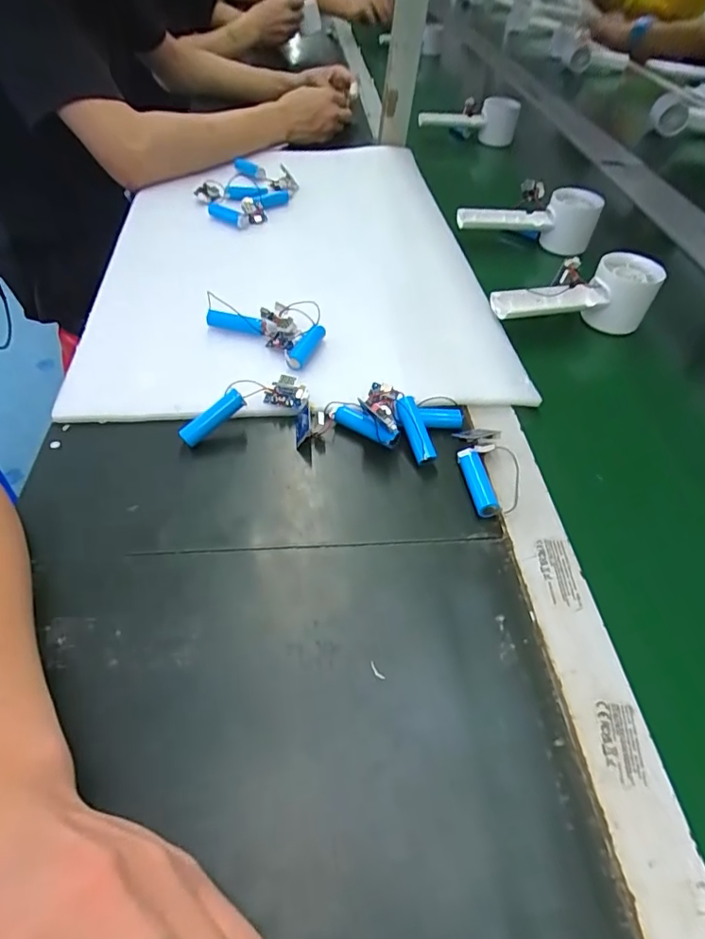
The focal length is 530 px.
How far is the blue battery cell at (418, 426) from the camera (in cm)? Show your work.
Edges: (401, 395), (430, 462)
True size ≈ 5.1 cm
Size in pixels = sqrt((430 - 401)^2 + (462 - 395)^2) = 73 px
Depth = focal length * true size / size in pixels = 530 * 5.1 / 73 = 37.0 cm
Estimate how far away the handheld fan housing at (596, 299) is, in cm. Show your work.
Edges: (491, 293), (646, 314)
True size ≈ 14.7 cm
Size in pixels = sqrt((646 - 491)^2 + (314 - 293)^2) = 156 px
Depth = focal length * true size / size in pixels = 530 * 14.7 / 156 = 49.9 cm
